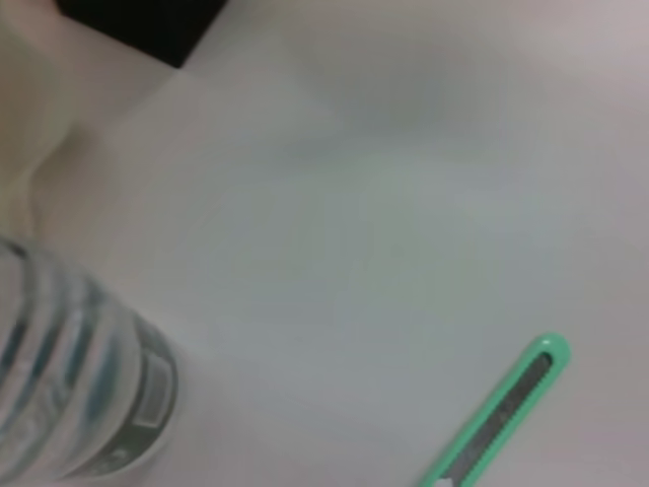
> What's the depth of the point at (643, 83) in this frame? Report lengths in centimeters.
30.4cm.
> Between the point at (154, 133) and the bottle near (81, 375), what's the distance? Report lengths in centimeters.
16.6cm.
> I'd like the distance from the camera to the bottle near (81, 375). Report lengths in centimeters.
14.9cm.
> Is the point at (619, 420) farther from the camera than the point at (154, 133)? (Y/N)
N.
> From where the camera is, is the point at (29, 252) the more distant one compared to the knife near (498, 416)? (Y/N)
N.
